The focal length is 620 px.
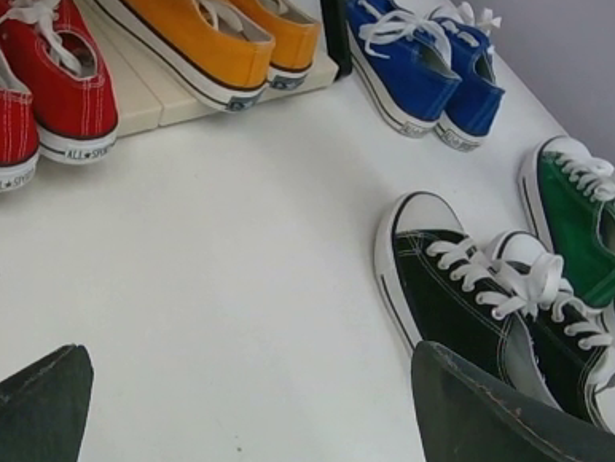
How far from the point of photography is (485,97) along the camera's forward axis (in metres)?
0.695

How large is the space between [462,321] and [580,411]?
0.344ft

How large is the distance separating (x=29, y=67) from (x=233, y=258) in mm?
202

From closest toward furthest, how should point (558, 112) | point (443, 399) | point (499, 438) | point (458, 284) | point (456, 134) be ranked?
1. point (499, 438)
2. point (443, 399)
3. point (458, 284)
4. point (456, 134)
5. point (558, 112)

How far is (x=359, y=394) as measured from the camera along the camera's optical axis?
462 millimetres

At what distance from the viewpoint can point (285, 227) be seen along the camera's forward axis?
0.540 meters

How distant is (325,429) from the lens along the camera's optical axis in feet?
1.416

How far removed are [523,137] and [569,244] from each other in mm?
223

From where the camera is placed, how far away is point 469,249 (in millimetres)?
531

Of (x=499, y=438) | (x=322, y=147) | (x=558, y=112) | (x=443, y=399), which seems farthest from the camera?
(x=558, y=112)

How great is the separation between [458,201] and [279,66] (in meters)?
0.235

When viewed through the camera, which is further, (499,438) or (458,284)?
(458,284)

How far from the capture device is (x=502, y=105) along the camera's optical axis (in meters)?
0.849

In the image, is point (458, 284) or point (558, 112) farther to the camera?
point (558, 112)

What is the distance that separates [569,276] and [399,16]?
342 millimetres

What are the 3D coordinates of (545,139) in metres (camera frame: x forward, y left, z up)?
(0.848, -0.306, 0.117)

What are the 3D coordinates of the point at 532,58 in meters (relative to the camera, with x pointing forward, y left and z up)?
(0.957, -0.324, 0.248)

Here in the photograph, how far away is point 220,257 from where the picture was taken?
0.488m

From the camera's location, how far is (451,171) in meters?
0.703

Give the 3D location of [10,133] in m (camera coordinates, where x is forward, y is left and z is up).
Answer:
(0.377, 0.186, 0.061)

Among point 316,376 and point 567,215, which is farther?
point 567,215

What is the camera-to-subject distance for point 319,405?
44.2 cm

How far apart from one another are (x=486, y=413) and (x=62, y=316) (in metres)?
0.355
